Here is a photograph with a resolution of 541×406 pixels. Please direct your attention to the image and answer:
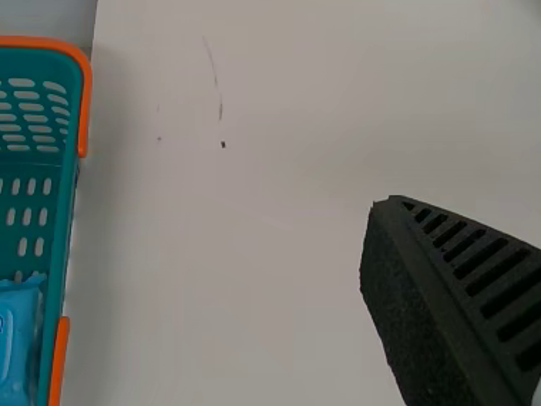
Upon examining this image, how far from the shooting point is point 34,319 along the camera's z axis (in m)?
0.509

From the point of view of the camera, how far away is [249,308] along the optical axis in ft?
1.460

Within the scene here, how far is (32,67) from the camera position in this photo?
1.582 feet

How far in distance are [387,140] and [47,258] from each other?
0.369m

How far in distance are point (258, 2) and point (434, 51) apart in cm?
18.4

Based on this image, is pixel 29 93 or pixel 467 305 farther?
pixel 29 93

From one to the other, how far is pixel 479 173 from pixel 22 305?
1.433 feet

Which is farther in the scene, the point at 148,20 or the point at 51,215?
the point at 51,215

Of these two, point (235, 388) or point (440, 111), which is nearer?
point (235, 388)

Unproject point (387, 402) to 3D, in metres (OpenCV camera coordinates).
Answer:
(0.085, 0.146, 0.431)

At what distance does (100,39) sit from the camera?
1.741 ft

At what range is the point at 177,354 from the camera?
0.425 metres

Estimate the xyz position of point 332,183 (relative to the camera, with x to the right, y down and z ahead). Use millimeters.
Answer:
(53, -18, 496)

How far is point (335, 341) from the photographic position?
1.455 ft

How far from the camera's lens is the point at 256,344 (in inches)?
17.15

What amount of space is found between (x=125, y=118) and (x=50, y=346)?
22.6 centimetres

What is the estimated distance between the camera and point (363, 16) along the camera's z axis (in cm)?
57.4

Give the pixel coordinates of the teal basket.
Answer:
(40, 208)
